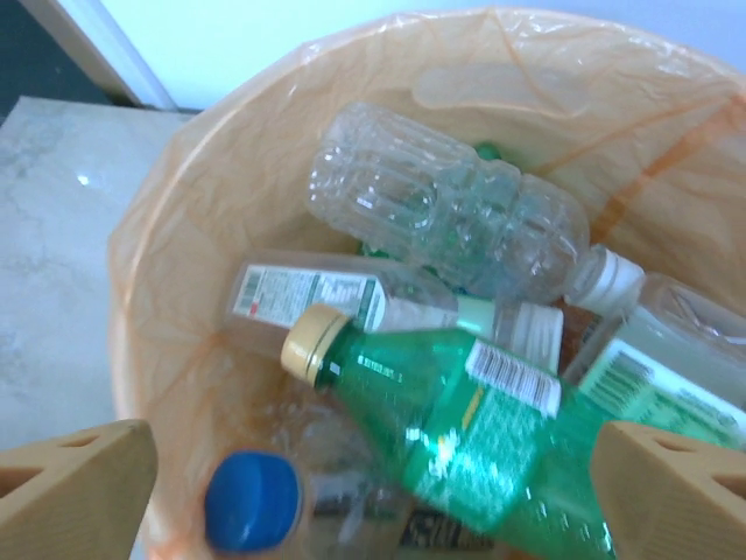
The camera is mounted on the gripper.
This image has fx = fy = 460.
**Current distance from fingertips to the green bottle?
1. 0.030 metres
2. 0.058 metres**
2

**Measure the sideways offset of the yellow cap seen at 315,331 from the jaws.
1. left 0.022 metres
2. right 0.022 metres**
1

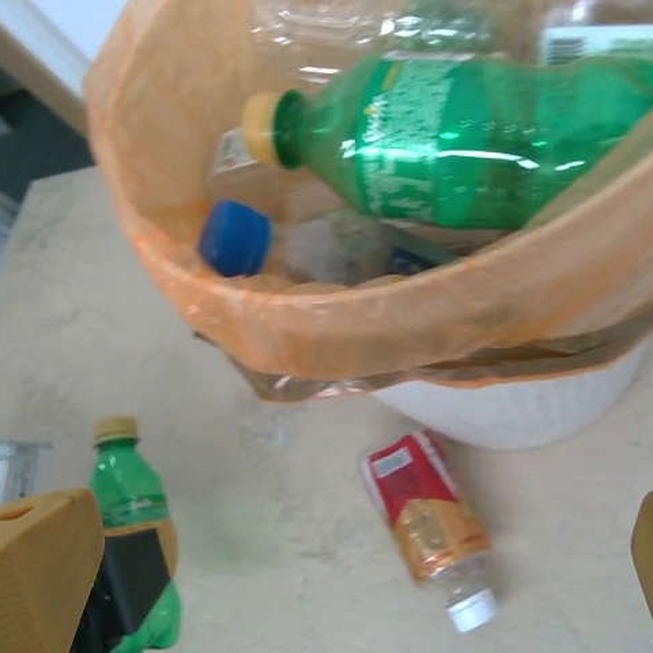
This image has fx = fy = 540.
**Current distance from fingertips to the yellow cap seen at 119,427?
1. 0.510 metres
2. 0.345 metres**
2

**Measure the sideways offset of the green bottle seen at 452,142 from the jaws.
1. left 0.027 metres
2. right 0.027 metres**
2

